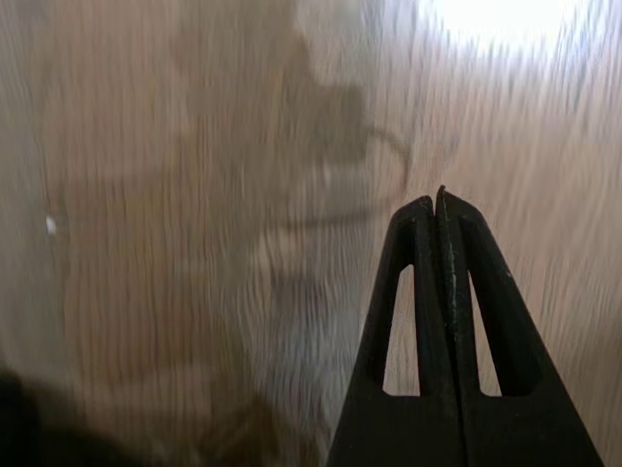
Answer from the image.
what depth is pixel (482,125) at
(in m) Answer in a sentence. The range from the camera to pixel (482,125) is 0.431 m.
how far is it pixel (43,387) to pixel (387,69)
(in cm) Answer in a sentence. The real-world distance between pixel (43,387) and pixel (387,69) is approximately 41.6 cm.
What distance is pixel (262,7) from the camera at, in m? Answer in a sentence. The distance from the camera to pixel (262,7) is 0.416 m.
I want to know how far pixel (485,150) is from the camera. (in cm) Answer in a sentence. The distance from the camera to pixel (485,150) is 43.8 cm.
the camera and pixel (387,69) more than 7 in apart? yep
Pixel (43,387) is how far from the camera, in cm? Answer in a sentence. From where the picture was taken, pixel (43,387) is about 54.9 cm away.
